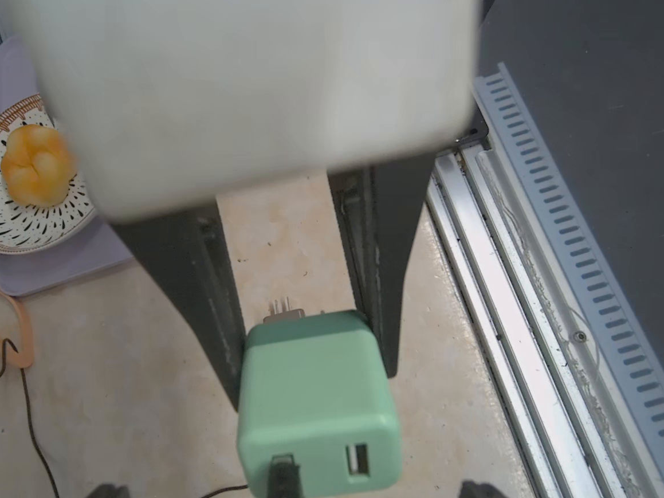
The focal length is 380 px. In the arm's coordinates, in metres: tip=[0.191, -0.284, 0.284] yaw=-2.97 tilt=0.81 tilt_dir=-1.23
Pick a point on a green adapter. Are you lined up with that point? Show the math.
Green adapter: at (317, 407)
Where the gripper would land, going straight down: (281, 492)
Error right in the image ≈ 0.010 m
Error up in the image ≈ 0.019 m
Image right, in the arm's axes = (cos(yaw), sin(yaw)) = (cos(-2.97), sin(-2.97)) = (-0.985, -0.171)
Image up, in the arm's axes = (-sin(yaw), cos(yaw)) = (0.171, -0.985)
Move = error right · image right + error up · image up = 0.010 · (-0.985, -0.171) + 0.019 · (0.171, -0.985) = (-0.007, -0.020) m
Goal = tip + move = (0.191, -0.284) + (-0.007, -0.020) = (0.184, -0.304) m
Distance to move = √((-0.007)² + (-0.020)²) = 0.021 m
Lined up (within 0.02 m)? 0.021 ≥ 0.02, so no
